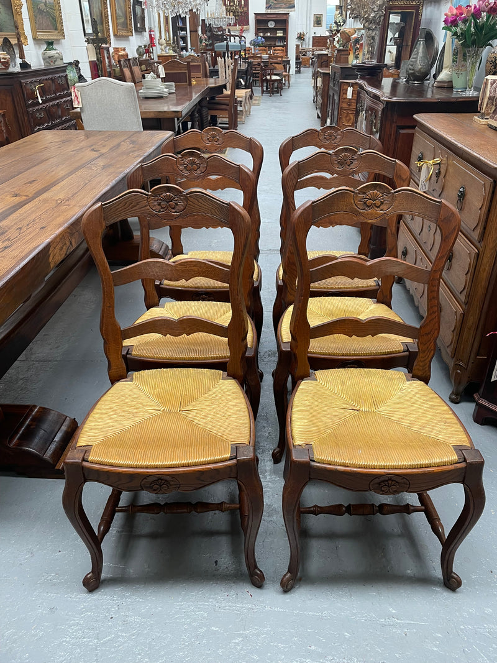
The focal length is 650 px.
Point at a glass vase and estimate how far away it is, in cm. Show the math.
Location: (473, 66)
Opposite edges: (469, 94), (474, 46)
Apparent size = √((474 − 469)² + (94 − 46)²) = 48 px
Physical size ≈ 24.1 cm
Distance from the camera = focal length × physical size / apparent size = 650 × 24.1 / 48 = 326.4 cm
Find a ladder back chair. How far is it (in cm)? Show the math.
Location: (374, 402)
Opposite edges: (364, 186), (450, 587)
Apparent size = √((450 − 364)² + (587 − 186)²) = 410 px
Physical size ≈ 112.0 cm
Distance from the camera = focal length × physical size / apparent size = 650 × 112.0 / 410 = 177.6 cm
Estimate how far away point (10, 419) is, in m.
2.246
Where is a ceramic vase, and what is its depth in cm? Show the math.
Location: (419, 61)
Opposite edges: (416, 82), (423, 28)
Apparent size = √((423 − 416)² + (82 − 28)²) = 54 px
Physical size ≈ 32.8 cm
Distance from the camera = focal length × physical size / apparent size = 650 × 32.8 / 54 = 394.8 cm
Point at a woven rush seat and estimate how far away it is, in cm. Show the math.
Location: (374, 420)
Opposite edges: (292, 406), (469, 438)
Apparent size = √((469 − 292)² + (438 − 406)²) = 180 px
Physical size ≈ 48.4 cm
Distance from the camera = focal length × physical size / apparent size = 650 × 48.4 / 180 = 174.8 cm
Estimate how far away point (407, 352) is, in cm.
204.3
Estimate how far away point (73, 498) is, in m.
1.676
